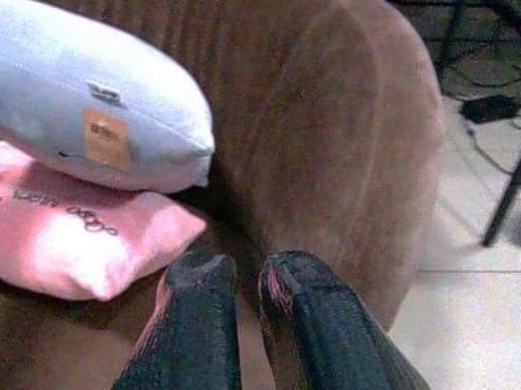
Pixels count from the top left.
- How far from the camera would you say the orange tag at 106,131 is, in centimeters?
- 49.4 centimeters
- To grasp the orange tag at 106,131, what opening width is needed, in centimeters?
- 4.4 centimeters
